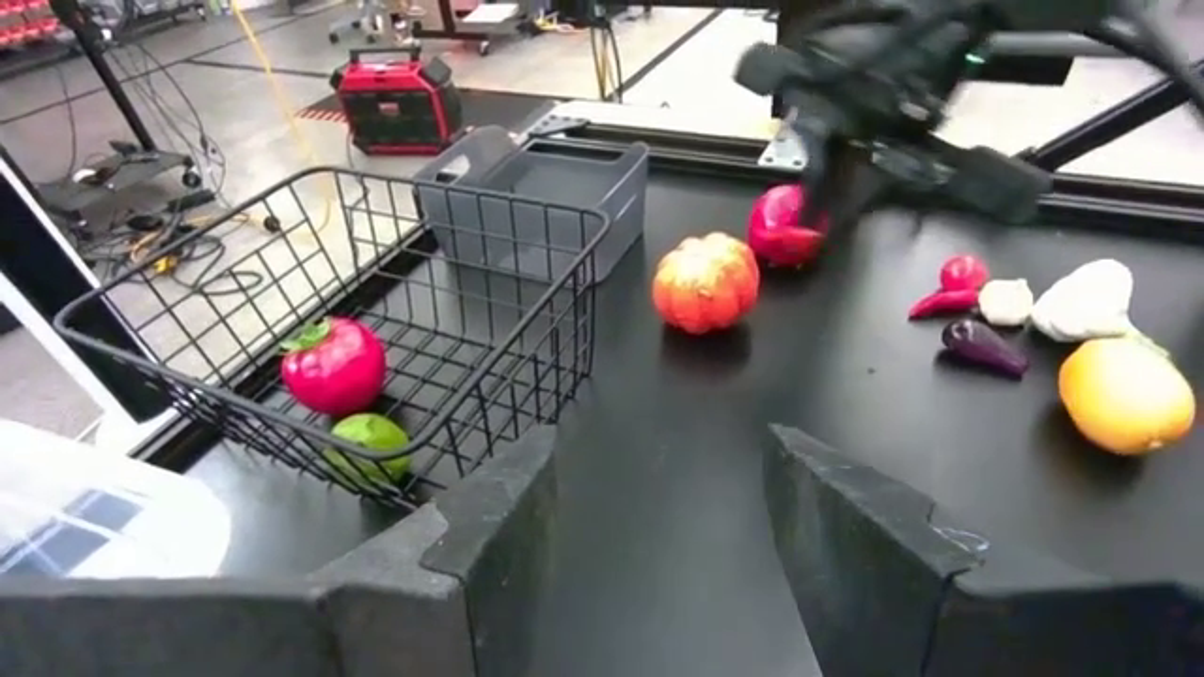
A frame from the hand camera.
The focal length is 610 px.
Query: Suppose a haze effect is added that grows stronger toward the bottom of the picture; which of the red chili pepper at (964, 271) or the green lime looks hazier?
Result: the green lime
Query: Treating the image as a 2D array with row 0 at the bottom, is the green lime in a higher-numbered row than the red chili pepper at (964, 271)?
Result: no
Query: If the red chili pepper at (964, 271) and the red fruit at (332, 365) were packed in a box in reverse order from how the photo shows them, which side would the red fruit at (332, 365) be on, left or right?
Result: right
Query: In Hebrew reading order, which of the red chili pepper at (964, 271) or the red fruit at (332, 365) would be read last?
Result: the red fruit
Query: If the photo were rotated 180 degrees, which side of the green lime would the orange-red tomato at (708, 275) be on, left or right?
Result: left
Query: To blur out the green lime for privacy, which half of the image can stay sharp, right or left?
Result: right
